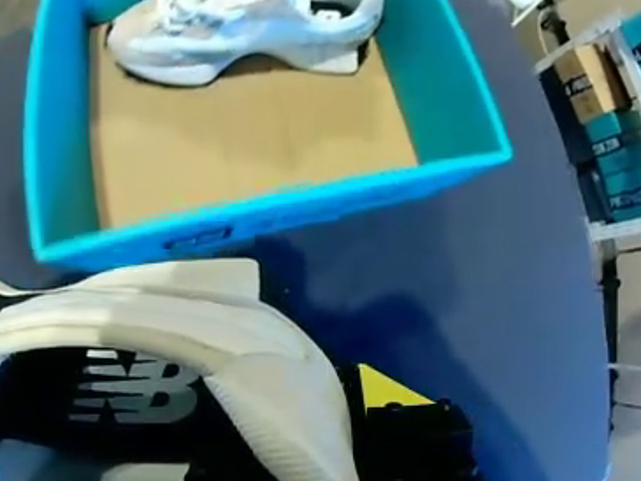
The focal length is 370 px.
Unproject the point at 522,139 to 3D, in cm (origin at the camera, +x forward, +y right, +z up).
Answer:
(47.9, 30.1, 15.0)

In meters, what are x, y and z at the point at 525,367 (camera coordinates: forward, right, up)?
(0.431, 0.280, -0.177)

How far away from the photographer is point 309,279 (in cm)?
36.8

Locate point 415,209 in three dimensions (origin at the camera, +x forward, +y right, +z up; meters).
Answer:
(0.411, 0.108, 0.035)

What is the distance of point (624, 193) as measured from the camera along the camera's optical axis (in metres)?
1.037

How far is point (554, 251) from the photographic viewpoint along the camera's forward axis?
469mm

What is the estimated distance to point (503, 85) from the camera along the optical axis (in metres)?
0.486

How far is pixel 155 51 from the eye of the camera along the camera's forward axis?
294 millimetres

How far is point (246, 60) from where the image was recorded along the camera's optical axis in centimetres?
37.5

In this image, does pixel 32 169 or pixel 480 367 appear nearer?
pixel 32 169

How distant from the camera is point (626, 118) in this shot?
1019mm

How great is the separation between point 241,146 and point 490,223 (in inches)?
12.50

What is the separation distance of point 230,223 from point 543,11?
8.541 ft

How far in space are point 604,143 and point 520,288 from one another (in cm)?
110.1

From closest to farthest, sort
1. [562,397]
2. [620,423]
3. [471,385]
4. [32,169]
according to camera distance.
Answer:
[32,169], [471,385], [562,397], [620,423]

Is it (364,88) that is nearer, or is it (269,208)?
(269,208)

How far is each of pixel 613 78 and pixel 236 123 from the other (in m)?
1.463

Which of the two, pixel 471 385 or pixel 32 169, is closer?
pixel 32 169

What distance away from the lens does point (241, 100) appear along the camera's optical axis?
0.368m

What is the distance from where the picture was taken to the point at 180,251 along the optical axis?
1.001 feet

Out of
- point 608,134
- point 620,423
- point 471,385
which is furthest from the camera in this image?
point 620,423

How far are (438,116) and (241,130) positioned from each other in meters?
0.206

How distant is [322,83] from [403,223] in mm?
185
